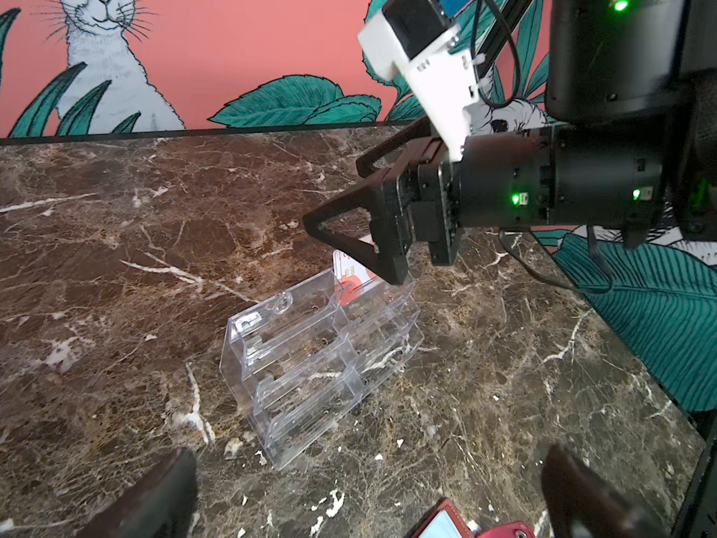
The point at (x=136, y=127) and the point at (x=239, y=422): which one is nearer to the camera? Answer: point at (x=239, y=422)
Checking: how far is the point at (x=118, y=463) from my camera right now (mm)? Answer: 279
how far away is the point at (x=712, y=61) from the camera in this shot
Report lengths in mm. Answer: 146
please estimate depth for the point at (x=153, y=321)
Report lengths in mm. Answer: 343
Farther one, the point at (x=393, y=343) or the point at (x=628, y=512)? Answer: point at (x=393, y=343)
